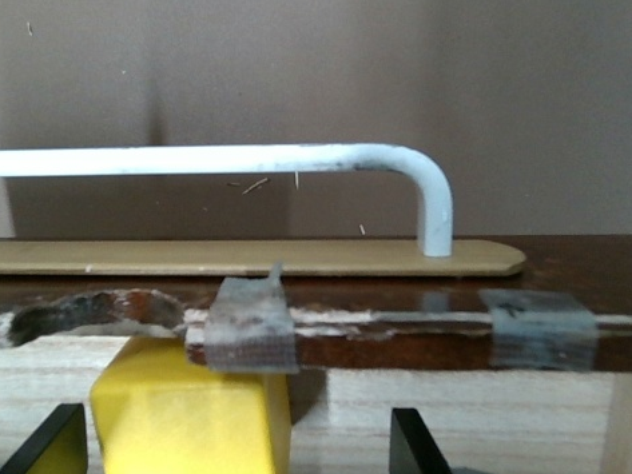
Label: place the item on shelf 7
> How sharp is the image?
It is somewhat soft and grainy, though the main shapes are still clear.
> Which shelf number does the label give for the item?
The label gives shelf 7.
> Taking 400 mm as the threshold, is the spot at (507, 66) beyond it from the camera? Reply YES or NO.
NO
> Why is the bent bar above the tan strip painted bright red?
The bar isn't red; it is white or very pale blue.
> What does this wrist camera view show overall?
A yellow block sits on a pale, wood-grained surface near two dark gripper fingers. Behind it is a worn dark brown edge with strips of translucent tape, and a white bar with a bent end is mounted on a flat tan strip. A plain grey-brown surface fills the background.
